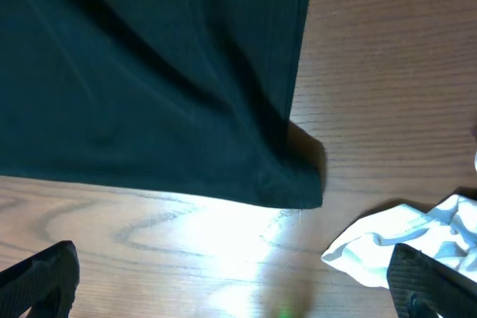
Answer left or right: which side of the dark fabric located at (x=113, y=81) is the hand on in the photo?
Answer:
right
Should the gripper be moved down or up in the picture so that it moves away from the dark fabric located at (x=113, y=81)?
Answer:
down
